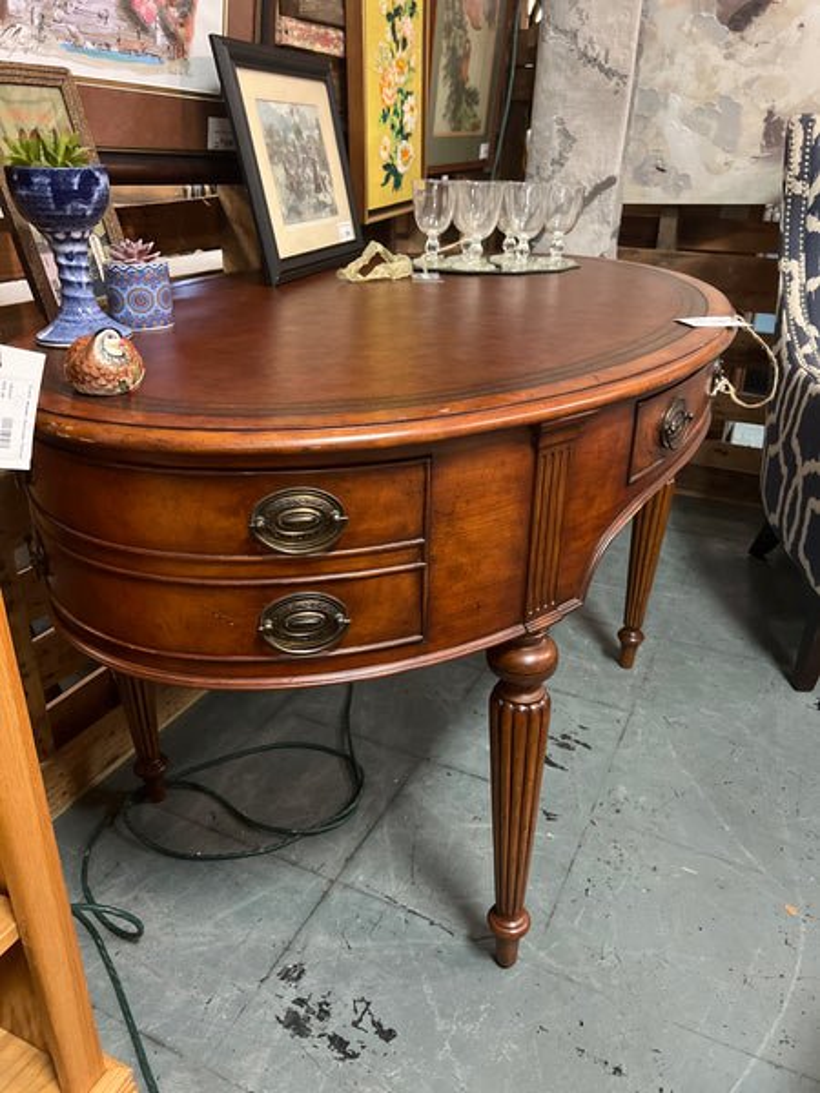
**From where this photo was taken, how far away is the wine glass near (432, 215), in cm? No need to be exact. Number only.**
181

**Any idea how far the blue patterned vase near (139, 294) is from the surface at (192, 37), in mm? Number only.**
492

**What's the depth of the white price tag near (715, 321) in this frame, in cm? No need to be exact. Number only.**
152

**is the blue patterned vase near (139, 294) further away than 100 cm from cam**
Yes.

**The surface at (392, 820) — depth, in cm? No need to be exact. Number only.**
182

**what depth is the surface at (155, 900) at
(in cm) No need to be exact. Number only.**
168

